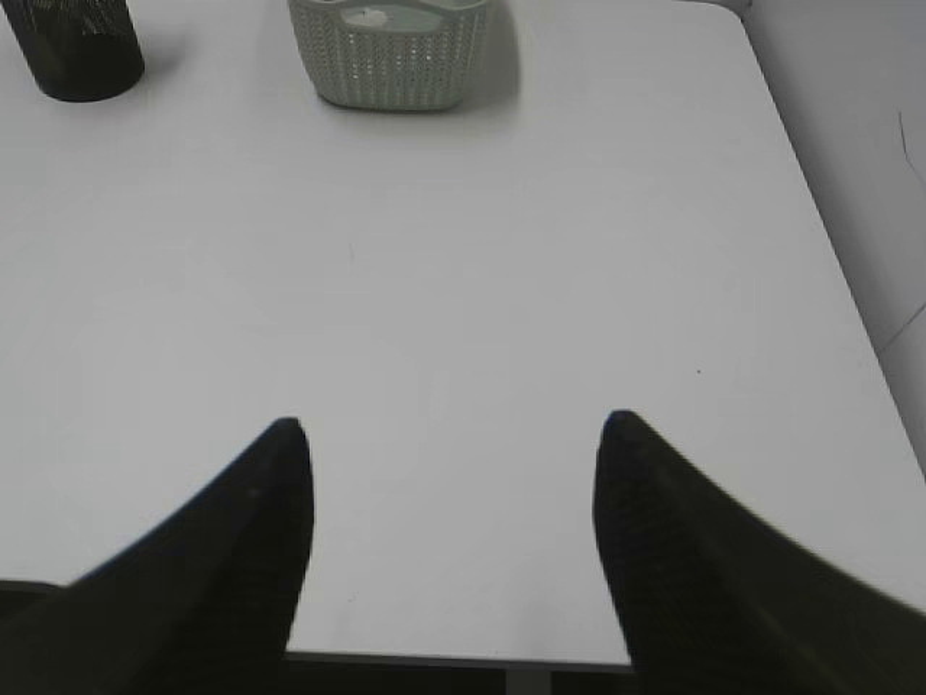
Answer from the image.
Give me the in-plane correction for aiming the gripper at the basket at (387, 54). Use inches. 1.6 inches left, then 1.5 inches up
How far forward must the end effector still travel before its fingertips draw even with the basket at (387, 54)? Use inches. Around 16.5 inches
